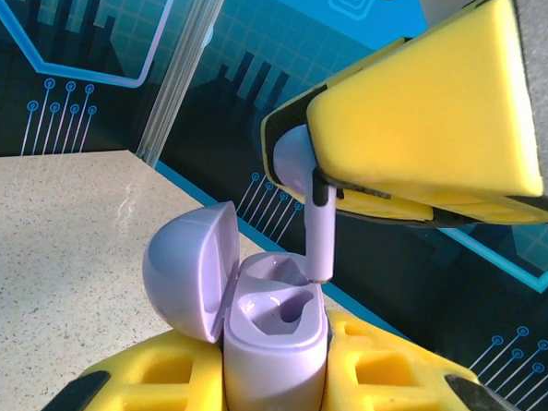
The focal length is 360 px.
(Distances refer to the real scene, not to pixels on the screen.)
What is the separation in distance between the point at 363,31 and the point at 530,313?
0.558 m

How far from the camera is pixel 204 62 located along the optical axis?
75.1 centimetres

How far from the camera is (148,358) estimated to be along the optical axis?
67mm

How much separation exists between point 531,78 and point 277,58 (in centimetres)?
68.7

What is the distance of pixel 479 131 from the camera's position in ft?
0.201

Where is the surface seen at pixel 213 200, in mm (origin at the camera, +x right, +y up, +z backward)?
(-133, 10, -793)

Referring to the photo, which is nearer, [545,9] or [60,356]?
[545,9]

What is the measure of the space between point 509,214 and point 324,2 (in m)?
0.670

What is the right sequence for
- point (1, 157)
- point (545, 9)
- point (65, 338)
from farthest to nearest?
point (1, 157) > point (65, 338) > point (545, 9)

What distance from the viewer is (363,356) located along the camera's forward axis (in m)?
0.068

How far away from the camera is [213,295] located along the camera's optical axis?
2.75 inches

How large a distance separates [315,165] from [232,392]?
0.045 metres

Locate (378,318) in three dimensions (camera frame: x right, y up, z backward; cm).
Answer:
(20.4, -21.9, -70.1)

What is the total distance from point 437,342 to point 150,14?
2.609 ft

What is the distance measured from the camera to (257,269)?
89 millimetres

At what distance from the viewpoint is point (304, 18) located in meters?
0.661

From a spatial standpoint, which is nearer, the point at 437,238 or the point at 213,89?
the point at 437,238

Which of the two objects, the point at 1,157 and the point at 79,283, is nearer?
the point at 79,283

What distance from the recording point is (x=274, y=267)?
0.091 metres

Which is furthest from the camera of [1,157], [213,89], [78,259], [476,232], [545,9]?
[213,89]

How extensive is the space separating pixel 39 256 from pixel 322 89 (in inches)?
17.55

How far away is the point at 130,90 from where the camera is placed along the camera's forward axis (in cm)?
69.8

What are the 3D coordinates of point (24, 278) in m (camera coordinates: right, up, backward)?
(-0.270, -0.079, -0.382)
